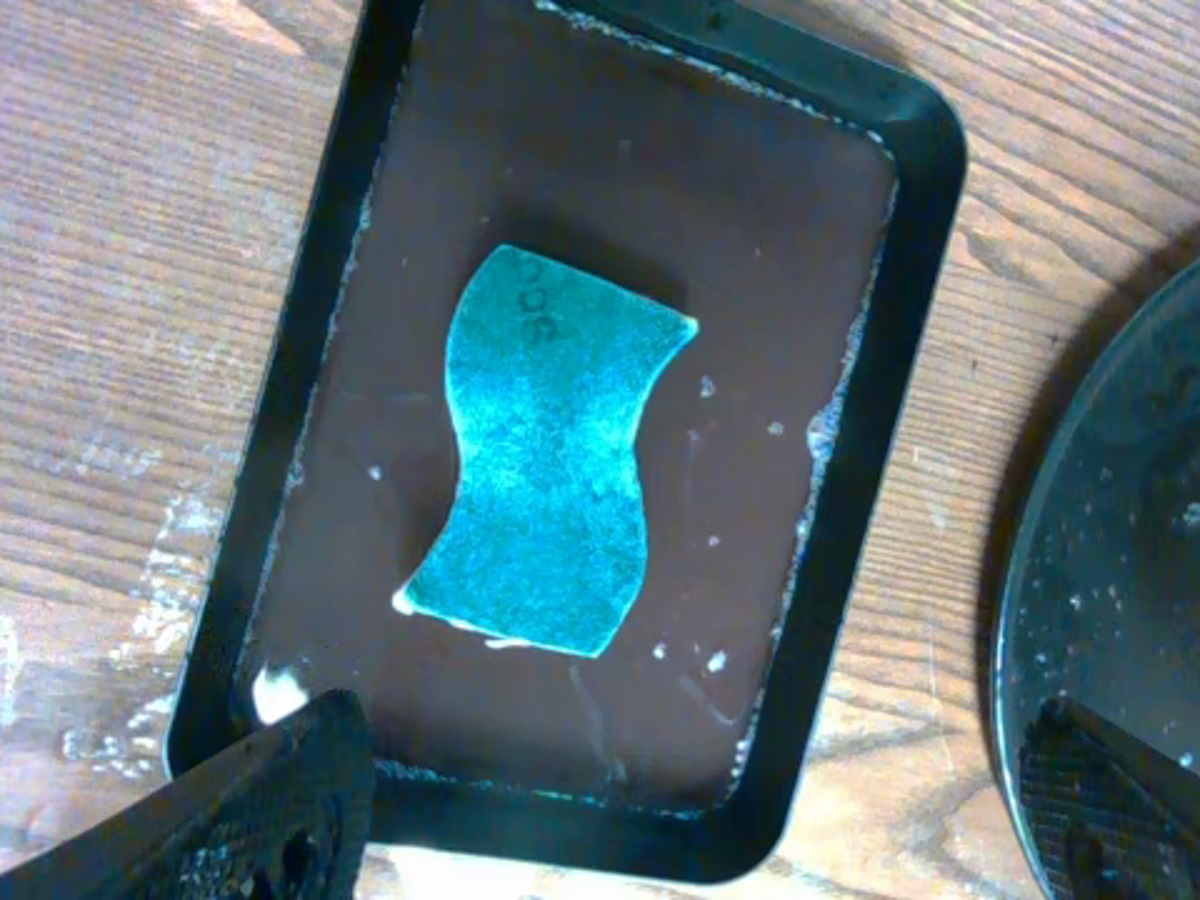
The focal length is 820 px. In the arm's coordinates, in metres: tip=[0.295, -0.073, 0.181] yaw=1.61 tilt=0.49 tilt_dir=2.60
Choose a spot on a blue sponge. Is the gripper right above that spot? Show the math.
Blue sponge: pixel (548, 451)
Going straight down, the gripper lands at: (547, 533)
Error right in the image ≈ 0.000 m
Error up in the image ≈ 0.026 m
Image right, in the arm's axes = (cos(yaw), sin(yaw)) = (cos(1.61), sin(1.61)) = (-0.039, 0.999)
Image up, in the arm's axes = (-sin(yaw), cos(yaw)) = (-0.999, -0.039)
Move = error right * image right + error up * image up = 0.000 * (-0.039, 0.999) + 0.026 * (-0.999, -0.039) = (-0.026, -0.001) m
Goal = tip + move = (0.295, -0.073) + (-0.026, -0.001) = (0.269, -0.074) m
Length of the move = sqrt((-0.026)^2 + (-0.001)^2) = 0.026 m
Lined up (within 0.02 m)? 0.026 >= 0.02, so no
